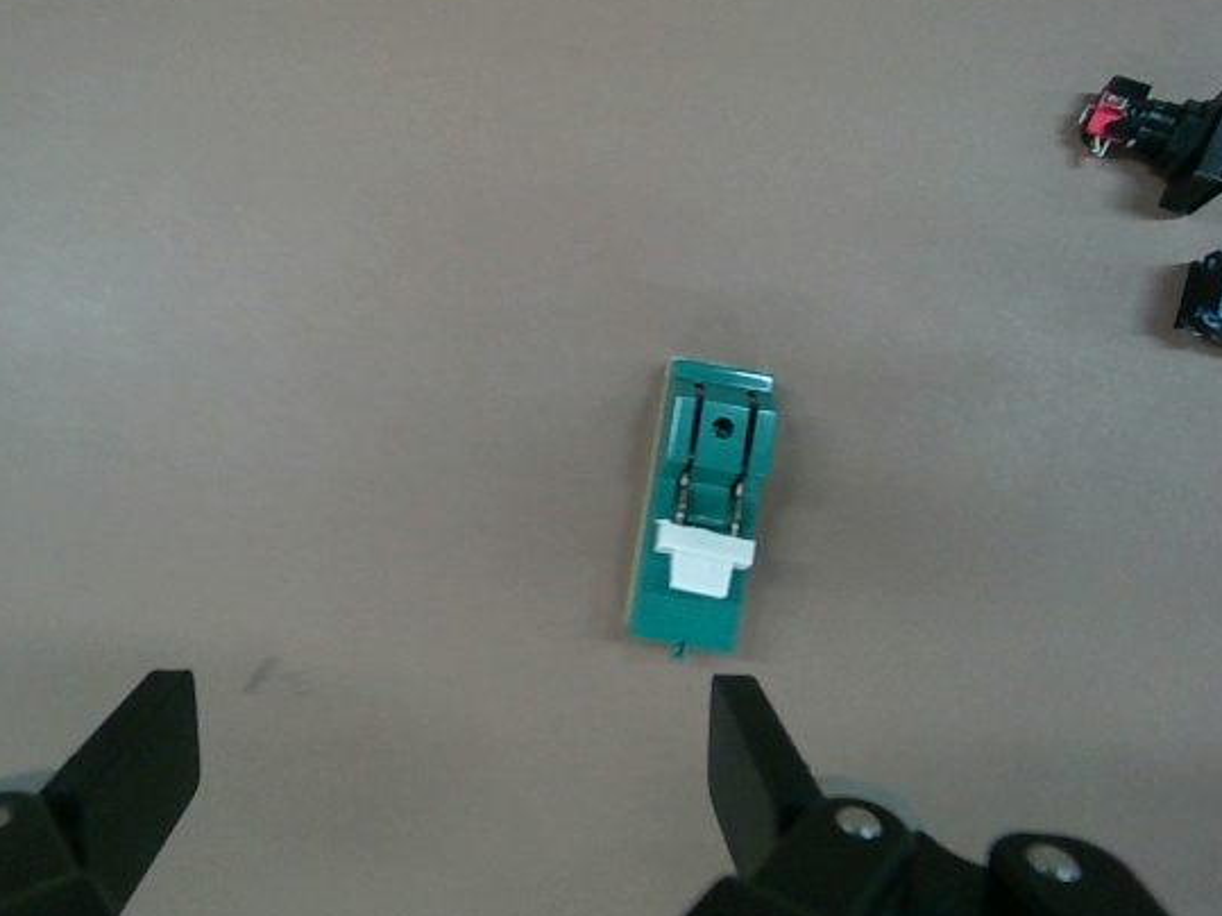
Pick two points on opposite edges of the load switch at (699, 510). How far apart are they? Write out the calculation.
Physical size: about 4.7 cm
Edges: (644, 500), (758, 521)
Size in the image = sqrt((758 - 644)^2 + (521 - 500)^2) = 116 px
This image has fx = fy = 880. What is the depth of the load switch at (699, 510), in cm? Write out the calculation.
Depth = focal length * physical size / size in the image = 880 * 4.7 / 116 = 35.7 cm
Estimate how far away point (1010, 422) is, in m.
0.386
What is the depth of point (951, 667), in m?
0.376
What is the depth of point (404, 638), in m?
0.393
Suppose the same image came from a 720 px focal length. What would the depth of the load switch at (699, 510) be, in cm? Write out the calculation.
Depth = focal length * physical size / size in the image = 720 * 4.7 / 116 = 29.2 cm
